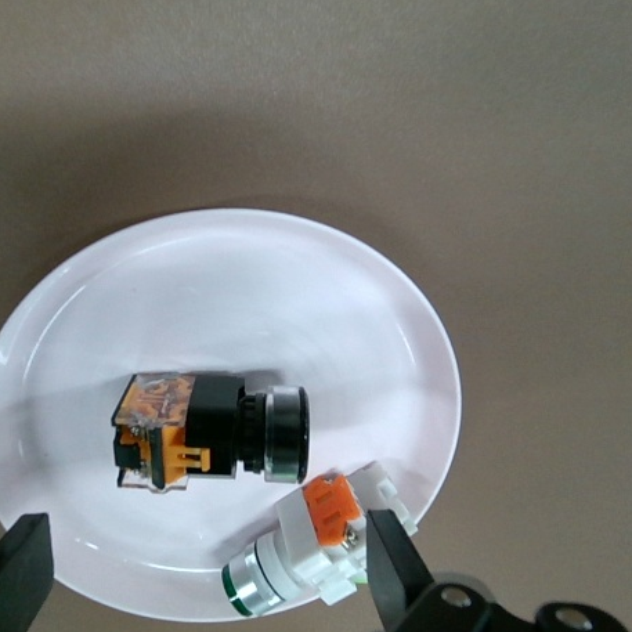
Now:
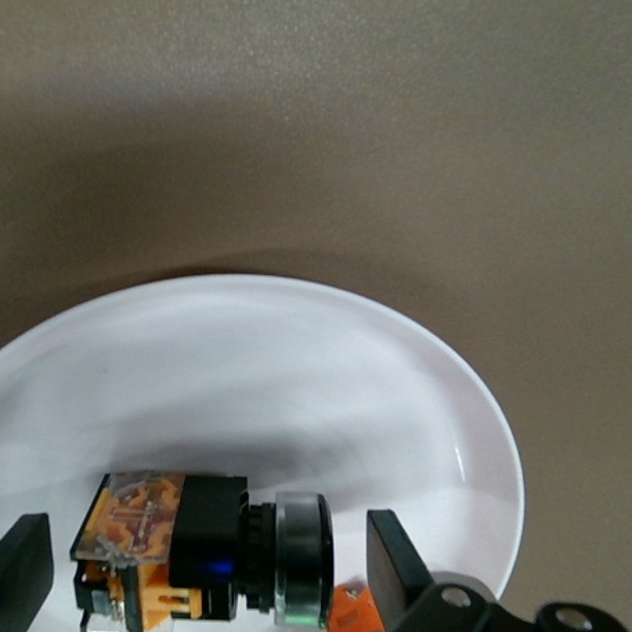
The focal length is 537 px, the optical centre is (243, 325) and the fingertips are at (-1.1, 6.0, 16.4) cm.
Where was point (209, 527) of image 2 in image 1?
[215, 404]
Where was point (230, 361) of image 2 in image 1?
[233, 283]
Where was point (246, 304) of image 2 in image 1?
[246, 236]
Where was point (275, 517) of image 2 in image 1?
[266, 401]
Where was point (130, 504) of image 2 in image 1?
[154, 392]
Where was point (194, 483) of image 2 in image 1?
[203, 380]
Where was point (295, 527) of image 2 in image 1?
[281, 407]
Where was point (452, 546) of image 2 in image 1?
[408, 439]
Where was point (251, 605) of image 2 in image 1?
[247, 466]
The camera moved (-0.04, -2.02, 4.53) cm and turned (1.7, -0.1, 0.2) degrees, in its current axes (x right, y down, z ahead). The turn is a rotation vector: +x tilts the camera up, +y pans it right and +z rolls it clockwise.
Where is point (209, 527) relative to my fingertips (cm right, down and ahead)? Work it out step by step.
Same point in image 1: (215, 404)
Lens distortion: small
With the camera's turn undone = (215, 404) rotated by (-1.7, 0.1, -0.2) degrees = (216, 420)
Disparity in y = 420 − 527 = -107 px
Pixels from centre = 420 − 325 = 95 px
Depth = (focal length × move down − pixels from centre × move ahead) / disparity = (537 × (-2.02) − 95 × 4.53) / (-107) = (-1084.74 − 430.35) / (-107) = -1515.09 / (-107) = 14.2 cm
Right of the camera = (x − centre x) × depth / focal length = (209 − 243) × 14.2 / 537 = -0.9 cm
Down from the camera = (y − centre y) × depth / focal length = (527 − 325) × 14.2 / 537 = 5.3 cm
Offset = (right, down, depth) − fingertips = (-0.9, 5.3, 14.2) − (-1.1, 6.0, 16.4) = (0.2, -0.7, -2.2) cm
If I closed now, would that point be between the fingertips? yes
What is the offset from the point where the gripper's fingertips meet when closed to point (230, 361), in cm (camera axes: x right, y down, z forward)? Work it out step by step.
Same point in image 1: (233, 283)
Lens distortion: small
With the camera's turn undone = (233, 283) rotated by (-1.7, 0.1, -0.2) degrees = (234, 299)
Disparity in y = 299 − 361 = -62 px
Pixels from centre = 299 − 325 = -26 px
Depth = (focal length × move down − pixels from centre × move ahead) / disparity = (537 × (-2.02) − (-26) × 4.53) / (-62) = (-1084.74 − (-117.78)) / (-62) = -966.96 / (-62) = 15.6 cm
Right of the camera = (x − centre x) × depth / focal length = (230 − 243) × 15.6 / 537 = -0.4 cm
Down from the camera = (y − centre y) × depth / focal length = (361 − 325) × 15.6 / 537 = 1.0 cm
Offset = (right, down, depth) − fingertips = (-0.4, 1.0, 15.6) − (-1.1, 6.0, 16.4) = (0.7, -5.0, -0.8) cm
If I closed now, would that point be between the fingertips? no
